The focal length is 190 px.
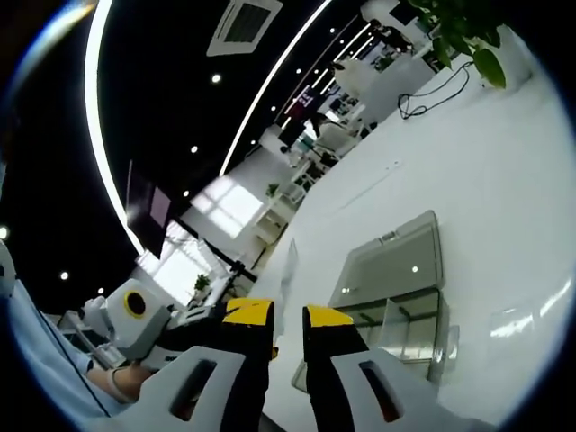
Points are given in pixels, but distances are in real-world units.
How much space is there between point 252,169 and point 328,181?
15.943 ft

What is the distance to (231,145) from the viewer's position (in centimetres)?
476.2

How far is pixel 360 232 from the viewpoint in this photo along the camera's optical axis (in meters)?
0.395

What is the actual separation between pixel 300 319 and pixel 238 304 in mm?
230

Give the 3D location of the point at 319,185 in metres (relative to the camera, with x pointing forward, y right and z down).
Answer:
(1.141, 0.193, -0.212)

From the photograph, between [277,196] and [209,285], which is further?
[277,196]

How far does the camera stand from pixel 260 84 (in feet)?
11.574

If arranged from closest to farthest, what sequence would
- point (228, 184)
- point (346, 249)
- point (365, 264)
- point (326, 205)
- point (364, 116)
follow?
point (365, 264)
point (346, 249)
point (326, 205)
point (364, 116)
point (228, 184)

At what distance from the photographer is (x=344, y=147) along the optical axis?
2048 mm

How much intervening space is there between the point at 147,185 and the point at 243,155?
5.314m

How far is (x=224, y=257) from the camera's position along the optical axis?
1.041m

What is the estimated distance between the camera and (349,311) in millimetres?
214

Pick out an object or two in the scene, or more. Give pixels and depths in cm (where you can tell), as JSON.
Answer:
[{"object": "box", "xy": [409, 311], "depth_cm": 15.5}, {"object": "thin sheet", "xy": [289, 265]}]

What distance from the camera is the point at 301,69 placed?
3.960 m

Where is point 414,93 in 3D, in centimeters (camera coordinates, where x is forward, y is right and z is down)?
(66.3, 65.7, -66.5)

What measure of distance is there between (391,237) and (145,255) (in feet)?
17.152

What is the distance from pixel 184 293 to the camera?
3.898 m

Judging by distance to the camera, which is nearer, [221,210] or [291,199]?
[291,199]
